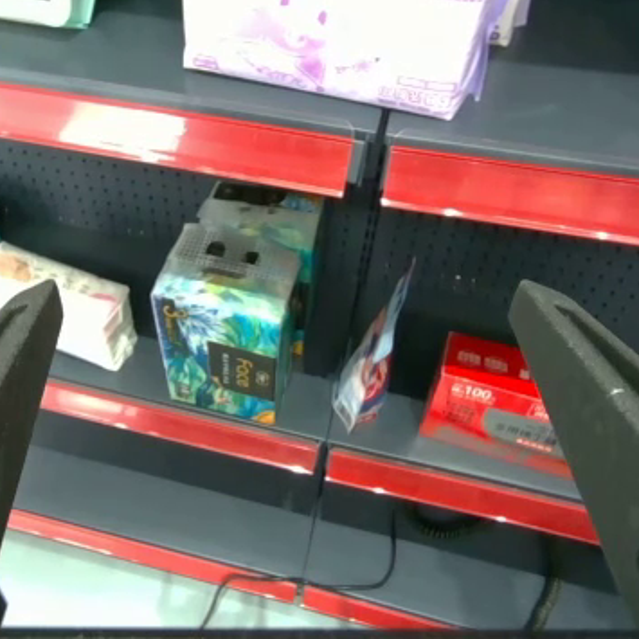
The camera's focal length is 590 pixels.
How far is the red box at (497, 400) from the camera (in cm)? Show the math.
Actual size ≈ 10.2 cm
Endpoints: (491, 439), (507, 346)
Apparent size = √((507 − 491)² + (439 − 346)²) = 94 px
Depth = focal length × actual size / apparent size = 590 × 10.2 / 94 = 64.0 cm
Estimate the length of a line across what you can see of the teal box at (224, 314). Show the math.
Actual size ≈ 20.5 cm
Endpoints: (201, 408), (245, 235)
Apparent size = √((245 − 201)² + (408 − 235)²) = 179 px
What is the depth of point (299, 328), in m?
0.685
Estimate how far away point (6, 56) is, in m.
0.445
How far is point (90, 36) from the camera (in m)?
0.471
